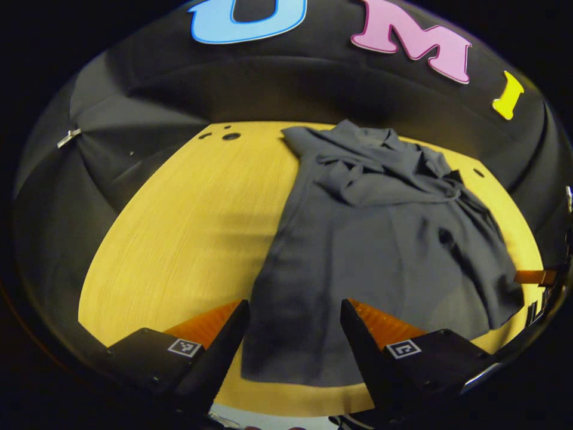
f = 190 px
- Estimate the camera's range to the spot at pixel (435, 329). Report lengths in millimeters.
= 138
- How far away from the viewer does the spot at pixel (220, 128) sit (millimeters)?
= 558
- Relative to the camera, is the spot at pixel (334, 171) nearer than the spot at pixel (366, 310)?
= nope
- At what distance from the camera does the spot at pixel (163, 177) appear (millimeters)?
= 372
